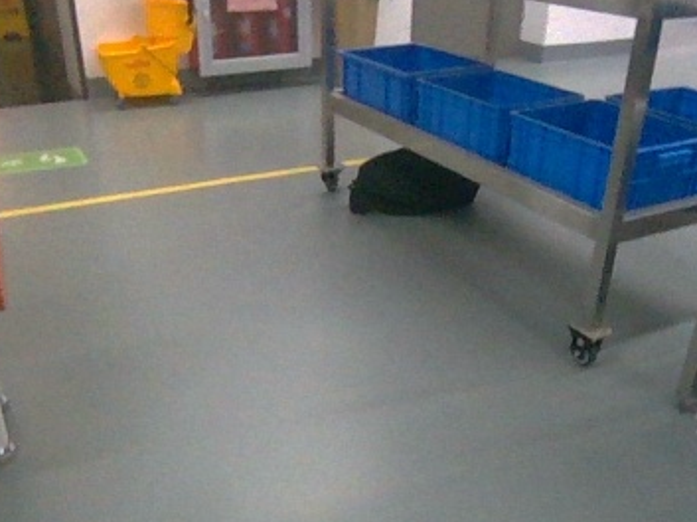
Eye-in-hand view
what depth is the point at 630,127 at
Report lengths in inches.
About 70.2 in.
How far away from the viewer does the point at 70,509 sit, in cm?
About 150.6 cm.
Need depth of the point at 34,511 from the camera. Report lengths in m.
About 1.498 m.
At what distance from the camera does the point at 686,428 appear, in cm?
About 178.3 cm.
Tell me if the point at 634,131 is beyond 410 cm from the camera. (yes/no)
No.
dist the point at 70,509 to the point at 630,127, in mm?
About 1411 mm.
